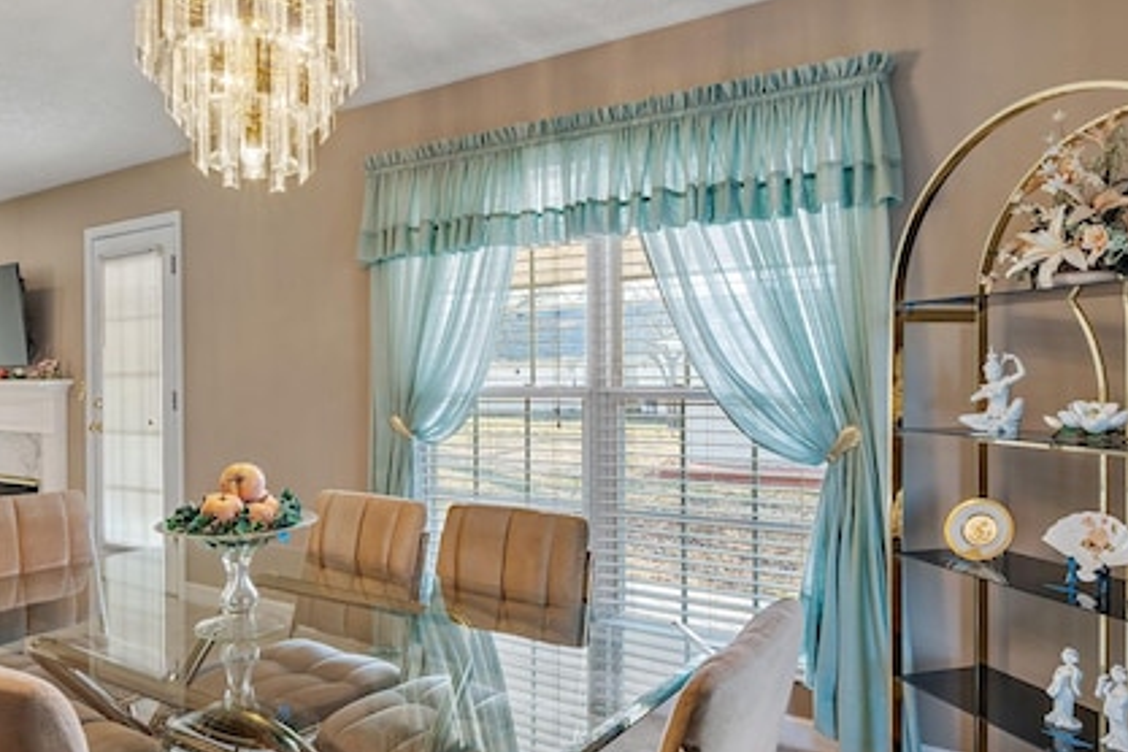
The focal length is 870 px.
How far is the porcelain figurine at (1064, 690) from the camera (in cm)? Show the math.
Edges: (1066, 646), (1063, 731)
Actual span ~ 21.8 cm
Apparent span = sqrt((1066 - 1063)**2 + (731 - 646)**2) = 85 px
Depth = focal length * actual span / apparent span = 870 * 21.8 / 85 = 223.1 cm
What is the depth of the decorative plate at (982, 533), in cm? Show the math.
Edges: (942, 529), (1014, 529)
Actual span ~ 19.8 cm
Apparent span = 1014 - 942 = 72 px
Depth = focal length * actual span / apparent span = 870 * 19.8 / 72 = 239.2 cm
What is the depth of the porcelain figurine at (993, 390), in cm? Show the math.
Edges: (991, 351), (991, 439)
Actual span ~ 23.8 cm
Apparent span = 439 - 351 = 88 px
Depth = focal length * actual span / apparent span = 870 * 23.8 / 88 = 235.3 cm
